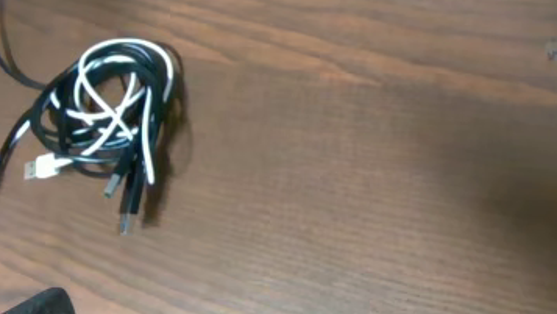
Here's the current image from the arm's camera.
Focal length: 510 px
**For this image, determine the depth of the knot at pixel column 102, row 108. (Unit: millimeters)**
Roughly 347 mm.

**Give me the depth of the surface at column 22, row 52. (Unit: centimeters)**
Roughly 41.6 cm.

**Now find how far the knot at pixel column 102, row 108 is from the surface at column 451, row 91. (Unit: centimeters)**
Roughly 23.0 cm.

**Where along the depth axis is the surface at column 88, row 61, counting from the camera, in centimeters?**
Roughly 36.7 cm.

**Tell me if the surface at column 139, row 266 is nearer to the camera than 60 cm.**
Yes.

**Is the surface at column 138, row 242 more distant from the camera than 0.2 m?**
Yes.

